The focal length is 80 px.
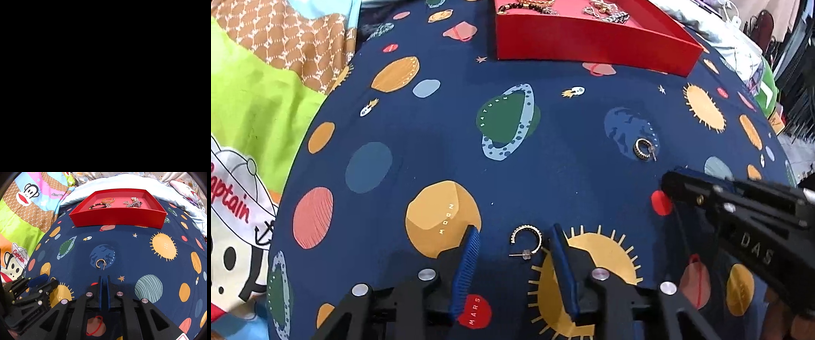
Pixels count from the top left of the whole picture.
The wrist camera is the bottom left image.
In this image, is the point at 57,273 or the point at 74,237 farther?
the point at 74,237

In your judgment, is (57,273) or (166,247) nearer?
(166,247)

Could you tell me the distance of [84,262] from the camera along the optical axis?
152mm

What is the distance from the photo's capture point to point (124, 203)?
24.3 centimetres

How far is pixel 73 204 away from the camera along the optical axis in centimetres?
37.4

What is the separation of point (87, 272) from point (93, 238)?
0.258 ft

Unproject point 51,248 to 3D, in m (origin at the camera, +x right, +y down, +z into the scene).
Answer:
(-0.160, -0.033, 0.204)

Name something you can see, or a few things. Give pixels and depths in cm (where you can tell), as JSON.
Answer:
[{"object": "red tray", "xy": [116, 218], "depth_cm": 16.7}, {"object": "dark bead bracelet", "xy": [96, 206]}, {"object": "gold bangle", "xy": [108, 200]}]

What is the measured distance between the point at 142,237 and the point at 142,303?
0.132 metres

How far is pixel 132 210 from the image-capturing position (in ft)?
0.448

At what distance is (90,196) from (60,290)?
1.142 feet

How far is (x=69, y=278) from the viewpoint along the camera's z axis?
14.2cm

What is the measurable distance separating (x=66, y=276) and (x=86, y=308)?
0.100m

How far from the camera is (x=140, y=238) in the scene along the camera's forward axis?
0.151 meters

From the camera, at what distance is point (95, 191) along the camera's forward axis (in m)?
0.278

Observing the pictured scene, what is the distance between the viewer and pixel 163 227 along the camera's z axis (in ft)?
0.500

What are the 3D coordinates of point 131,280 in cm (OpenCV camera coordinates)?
(4.3, 3.3, 11.9)

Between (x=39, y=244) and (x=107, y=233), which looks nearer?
(x=107, y=233)
